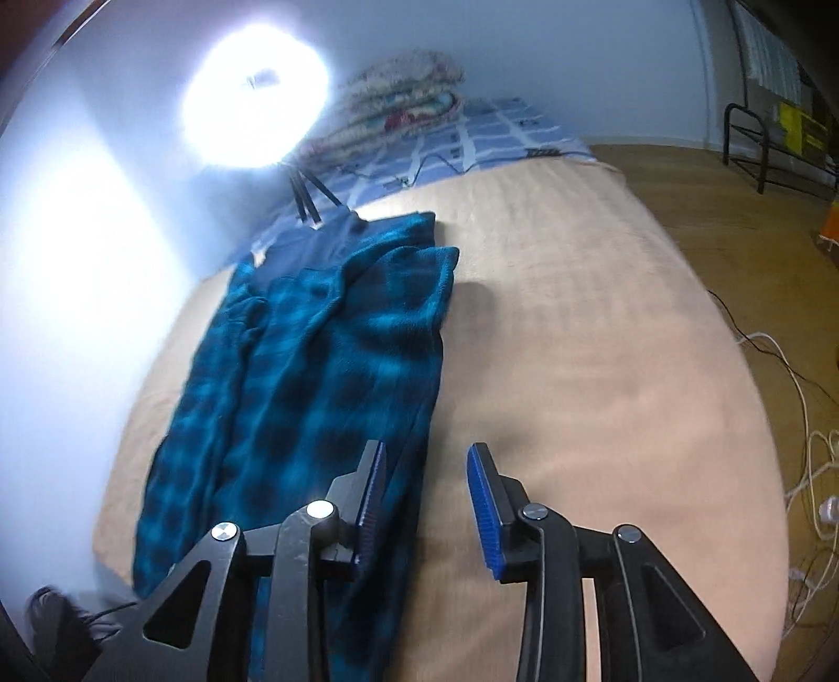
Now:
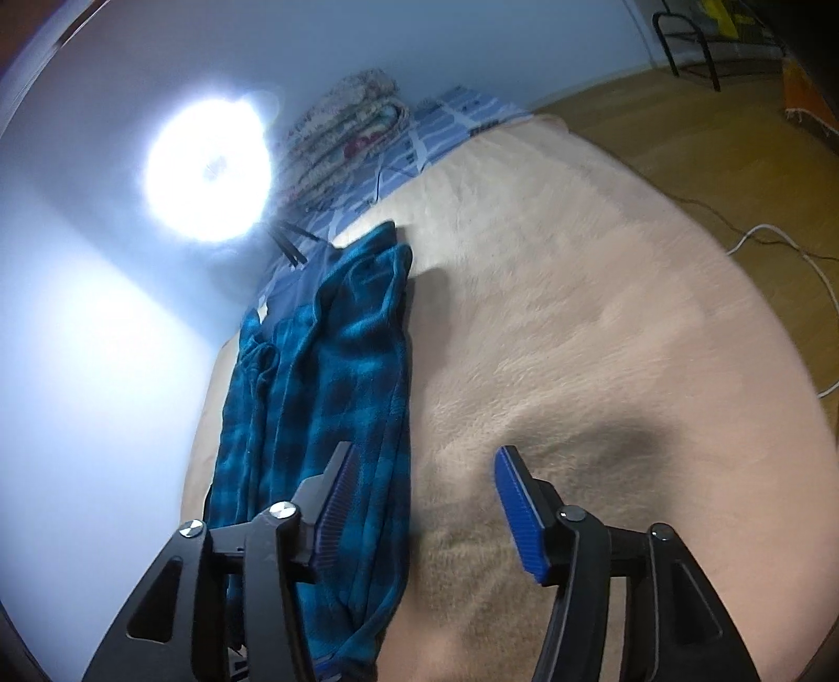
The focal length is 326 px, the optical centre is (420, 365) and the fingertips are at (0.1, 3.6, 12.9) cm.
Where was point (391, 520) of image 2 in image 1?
[396, 544]
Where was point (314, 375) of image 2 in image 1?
[322, 358]
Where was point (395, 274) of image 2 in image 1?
[442, 278]
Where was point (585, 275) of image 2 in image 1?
[633, 350]
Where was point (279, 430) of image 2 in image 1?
[269, 406]
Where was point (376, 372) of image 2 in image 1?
[400, 379]
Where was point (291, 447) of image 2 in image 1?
[278, 429]
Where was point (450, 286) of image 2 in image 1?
[495, 311]
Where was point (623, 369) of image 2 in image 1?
[653, 454]
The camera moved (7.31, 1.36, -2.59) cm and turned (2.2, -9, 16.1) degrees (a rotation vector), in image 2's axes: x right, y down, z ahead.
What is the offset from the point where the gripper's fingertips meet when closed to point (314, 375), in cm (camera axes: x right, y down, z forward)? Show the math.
Same point in image 1: (322, 358)
Lens distortion: small
Without the rotation = (322, 358) rotated by (-2.2, 9, -16.1) degrees = (379, 390)
Shift in x = 379 - 314 = 65 px
Pixels from centre = 379 - 420 = -41 px
Depth = (focal length × move right - pixels from centre × move ahead) / shift = (326 × 7.31 - (-41) × (-2.59)) / 65 = (2383.06 - 106.19) / 65 = 2276.87 / 65 = 35.0 cm
Right of the camera ≈ -11.9 cm
Down from the camera ≈ 1.1 cm
Offset = (right, down, depth) - fingertips = (-11.9, 1.1, 35.0) - (0.1, 3.6, 12.9) = (-12.0, -2.5, 22.1) cm
Between the fingers? no
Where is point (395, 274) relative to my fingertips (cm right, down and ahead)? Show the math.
Same point in image 1: (442, 278)
Lens distortion: small
Without the rotation = (442, 278) rotated by (-2.2, 9, -16.1) degrees = (470, 280)
Shift in x = 470 - 395 = 75 px
Pixels from centre = 470 - 420 = 50 px
Depth = (focal length × move right - pixels from centre × move ahead) / shift = (326 × 7.31 - 50 × (-2.59)) / 75 = (2383.06 - (-129.5)) / 75 = 2512.56 / 75 = 33.5 cm
Right of the camera ≈ -2.7 cm
Down from the camera ≈ -9.7 cm
Offset = (right, down, depth) - fingertips = (-2.7, -9.7, 33.5) - (0.1, 3.6, 12.9) = (-2.8, -13.3, 20.6) cm
Between the fingers? no
